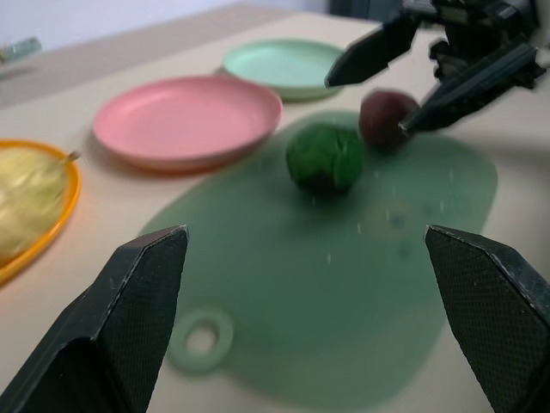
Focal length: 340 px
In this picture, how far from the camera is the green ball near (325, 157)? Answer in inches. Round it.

10in

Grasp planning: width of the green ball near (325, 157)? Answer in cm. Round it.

6cm

